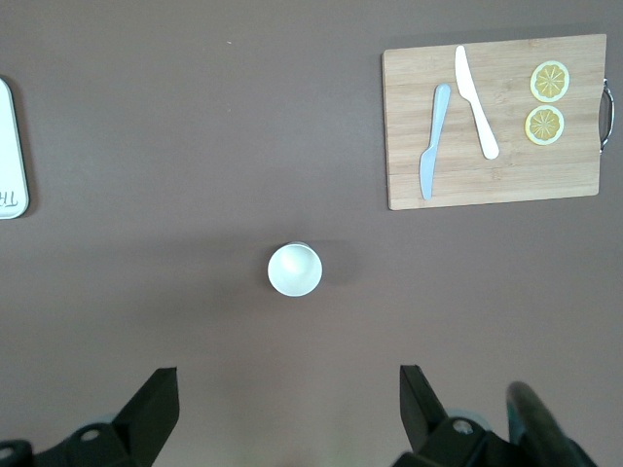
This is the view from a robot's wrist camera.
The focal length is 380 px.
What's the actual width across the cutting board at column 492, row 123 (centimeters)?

32.9

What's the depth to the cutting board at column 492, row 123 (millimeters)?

569

